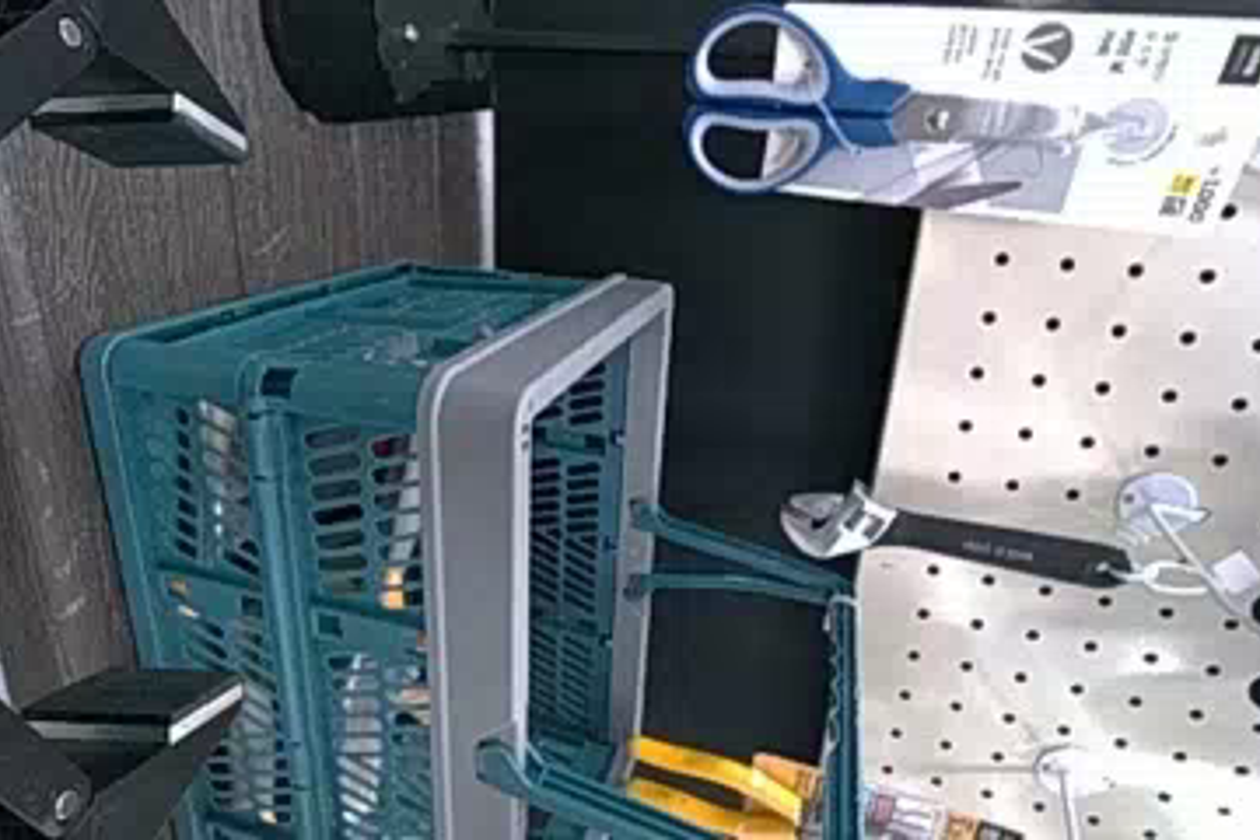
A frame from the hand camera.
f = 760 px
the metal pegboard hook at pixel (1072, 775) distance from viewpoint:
43.8 cm
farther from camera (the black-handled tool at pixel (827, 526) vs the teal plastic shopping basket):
The black-handled tool
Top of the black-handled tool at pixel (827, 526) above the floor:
36.4 cm
